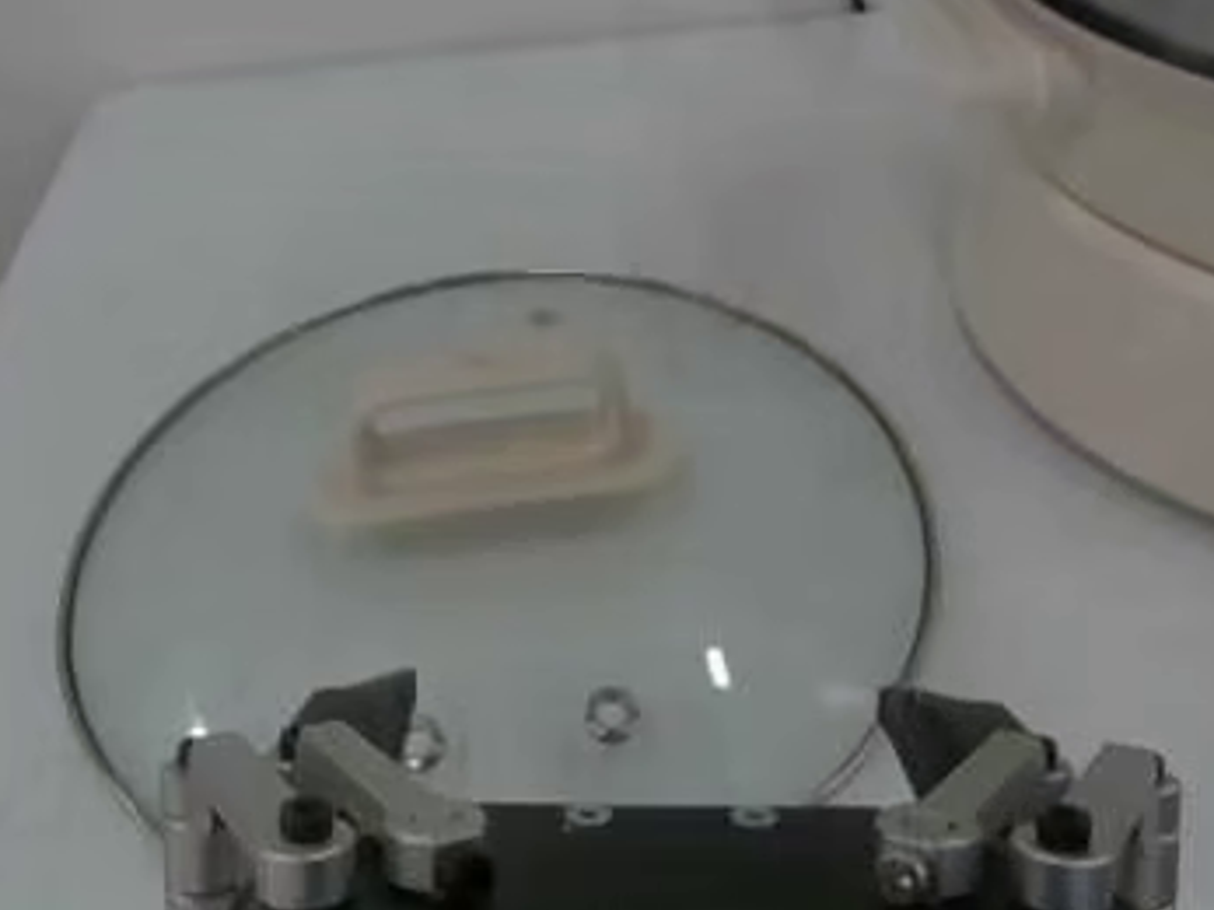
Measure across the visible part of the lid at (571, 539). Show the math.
Actual size ≈ 27.4 cm
Edges: (77, 545), (927, 535)
Size in pixels = sqrt((927 - 77)^2 + (545 - 535)^2) = 850 px
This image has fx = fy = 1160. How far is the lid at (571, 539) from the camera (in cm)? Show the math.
Depth = focal length * actual size / size in pixels = 1160 * 27.4 / 850 = 37.4 cm
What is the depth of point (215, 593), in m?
0.354
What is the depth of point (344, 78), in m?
0.637
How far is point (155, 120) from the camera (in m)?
0.614
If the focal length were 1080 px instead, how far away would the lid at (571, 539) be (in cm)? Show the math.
Depth = focal length * actual size / size in pixels = 1080 * 27.4 / 850 = 34.8 cm
